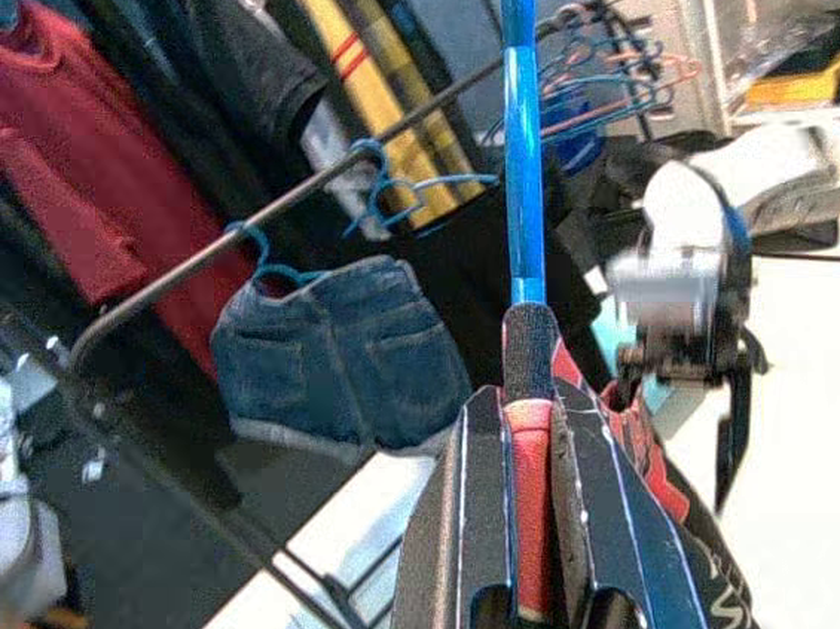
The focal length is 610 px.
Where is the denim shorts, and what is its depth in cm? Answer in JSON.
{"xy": [335, 350], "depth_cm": 83.7}
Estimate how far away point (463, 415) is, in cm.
8.9
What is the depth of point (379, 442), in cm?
89.0
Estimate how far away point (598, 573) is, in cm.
6.5
